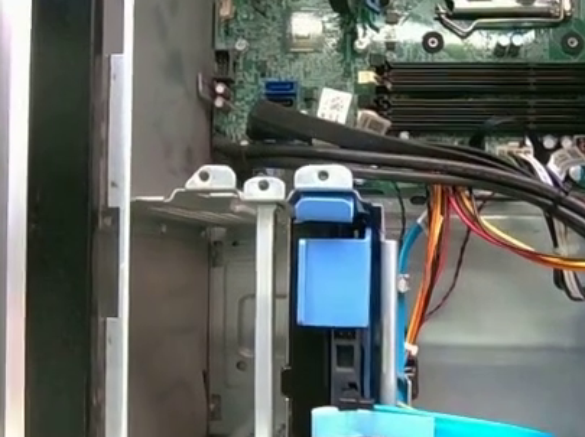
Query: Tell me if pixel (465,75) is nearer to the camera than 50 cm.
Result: Yes
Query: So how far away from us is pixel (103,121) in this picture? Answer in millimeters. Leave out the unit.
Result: 171
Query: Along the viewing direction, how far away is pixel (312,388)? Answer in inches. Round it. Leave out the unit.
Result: 7
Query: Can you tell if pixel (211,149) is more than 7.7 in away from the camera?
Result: Yes
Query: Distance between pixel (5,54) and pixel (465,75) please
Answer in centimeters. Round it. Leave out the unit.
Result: 27
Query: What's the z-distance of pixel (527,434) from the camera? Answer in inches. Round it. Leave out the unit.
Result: 6
